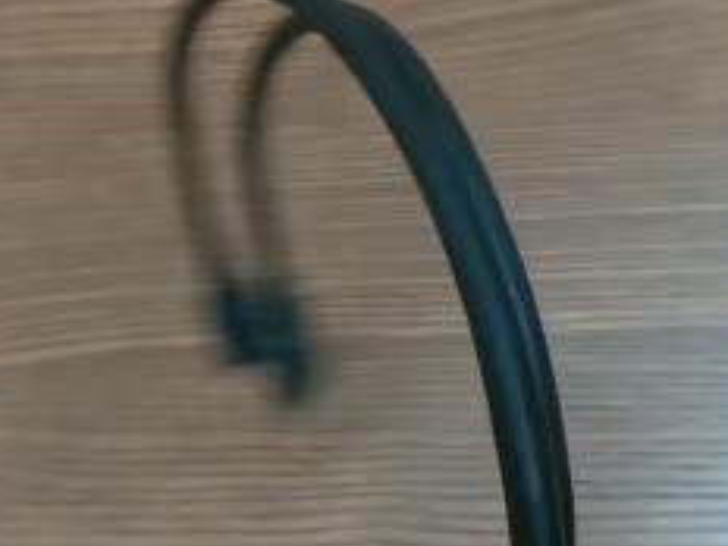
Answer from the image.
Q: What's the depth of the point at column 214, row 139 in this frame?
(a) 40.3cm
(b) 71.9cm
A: a
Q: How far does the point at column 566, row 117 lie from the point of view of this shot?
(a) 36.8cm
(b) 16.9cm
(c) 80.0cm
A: a
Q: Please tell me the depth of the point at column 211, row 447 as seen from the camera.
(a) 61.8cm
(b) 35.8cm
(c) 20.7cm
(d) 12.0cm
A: b
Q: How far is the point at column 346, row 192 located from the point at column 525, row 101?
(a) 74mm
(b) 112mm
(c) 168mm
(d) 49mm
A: a
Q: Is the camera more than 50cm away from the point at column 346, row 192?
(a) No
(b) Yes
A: a
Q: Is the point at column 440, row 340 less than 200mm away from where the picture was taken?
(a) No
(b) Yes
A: a
